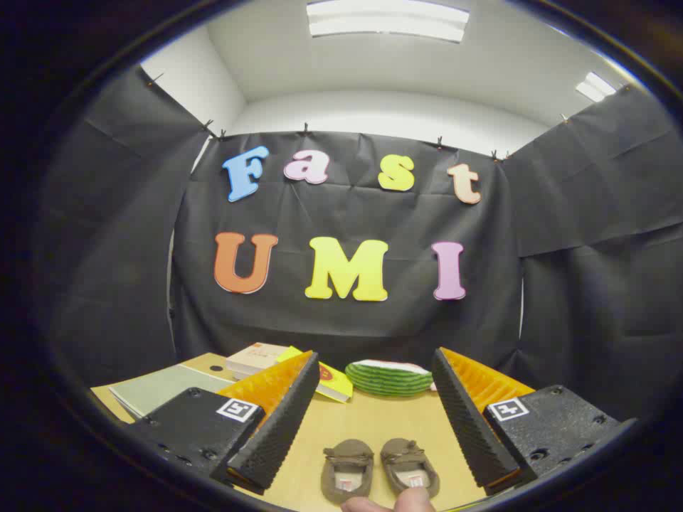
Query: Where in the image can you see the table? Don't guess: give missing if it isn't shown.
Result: x=368, y=427
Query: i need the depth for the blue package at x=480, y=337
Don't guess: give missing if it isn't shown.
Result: missing
